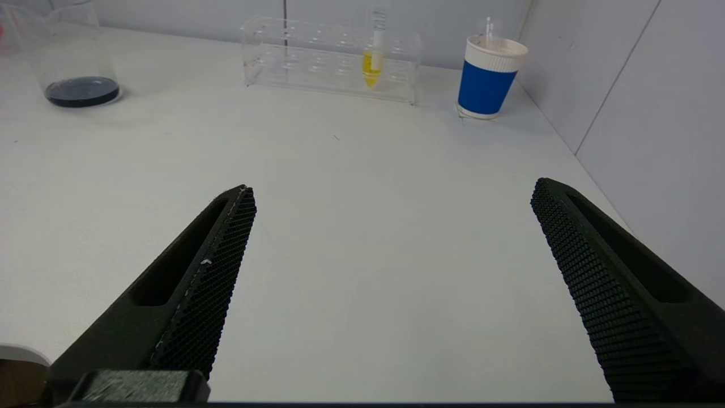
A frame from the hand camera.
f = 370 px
Q: Check the photo: how much farther is point (518, 111) than point (263, 304)?
A: 29.5 cm
Q: Could you figure out which of point (253, 113) and point (474, 271) is farther away?
A: Point (253, 113)
Q: Compute the depth of point (96, 33) in camera coordinates.
A: 39.7 cm
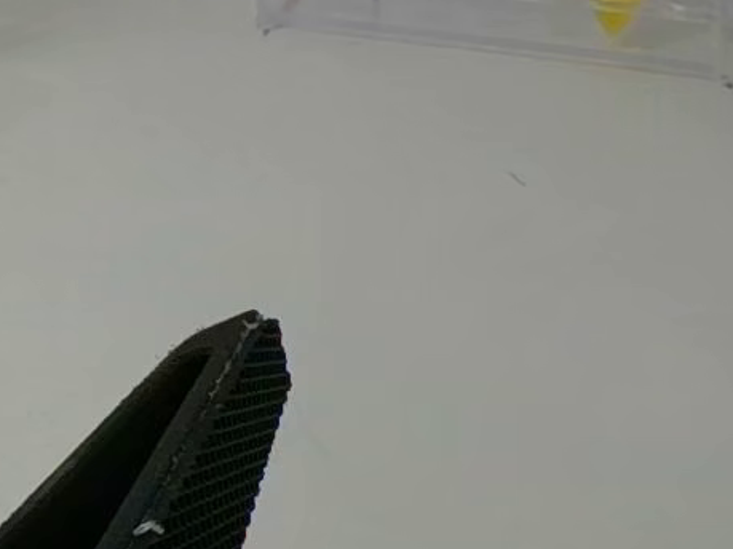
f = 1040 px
Q: Check the photo: how much farther is point (364, 177) than point (637, 388)?
A: 10.9 cm
Q: Could you figure out which of point (553, 2) and point (476, 482) is farther away?
A: Point (553, 2)
Q: Compute the depth of point (590, 402) in camera coordinates.
A: 31.2 cm
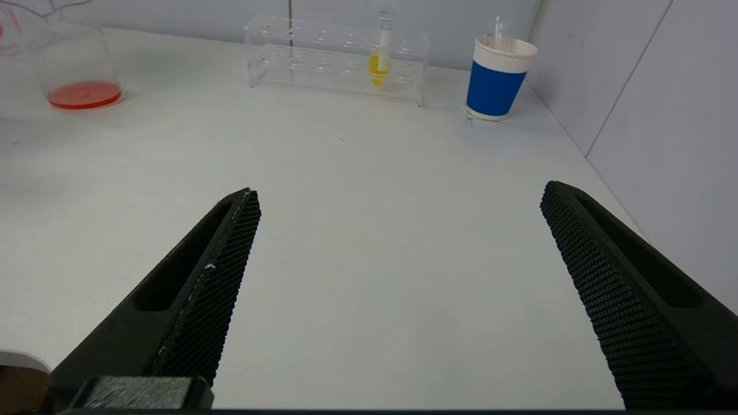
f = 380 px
Q: Check the photo: how much farther is point (622, 115) than point (693, 242)?
A: 9.7 cm
Q: Could you figure out which of point (540, 136) and point (412, 63) is farther away?
A: Point (412, 63)
Q: Compute the depth of point (286, 53) in camera coordinates.
A: 61.2 cm
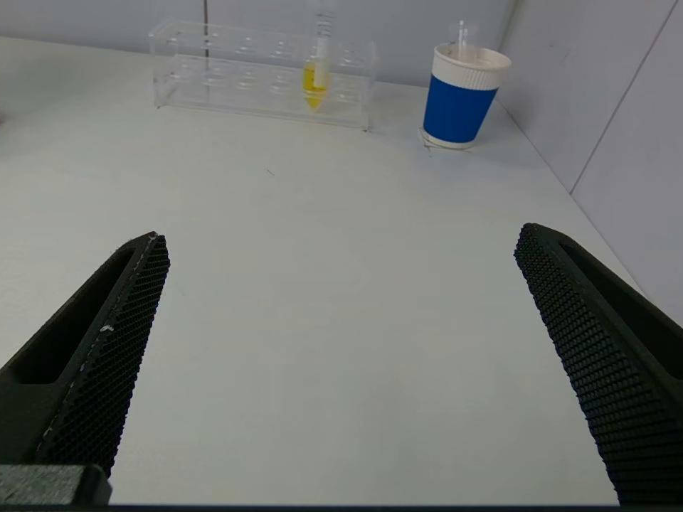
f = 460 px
Q: Compute the depth of point (601, 234) in camera coordinates.
A: 41.9 cm
